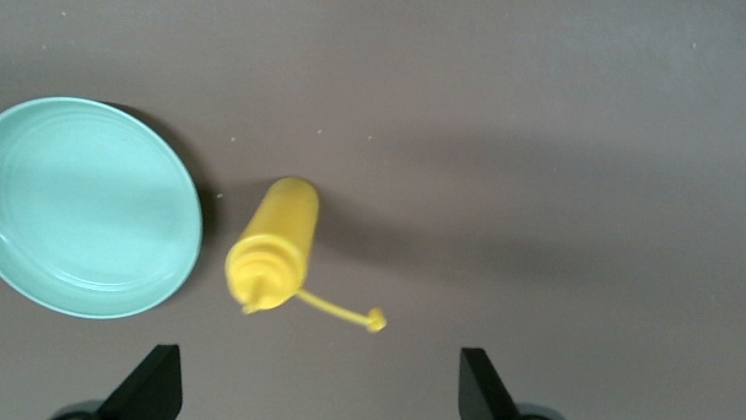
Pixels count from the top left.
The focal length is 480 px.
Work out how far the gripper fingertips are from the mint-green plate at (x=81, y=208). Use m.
0.348 m

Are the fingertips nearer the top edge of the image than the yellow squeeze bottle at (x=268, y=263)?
No

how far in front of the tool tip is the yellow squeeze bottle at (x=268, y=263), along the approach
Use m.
0.114 m

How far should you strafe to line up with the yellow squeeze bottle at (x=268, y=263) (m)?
Left 0.040 m

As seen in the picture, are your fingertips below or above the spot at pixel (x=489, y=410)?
Above

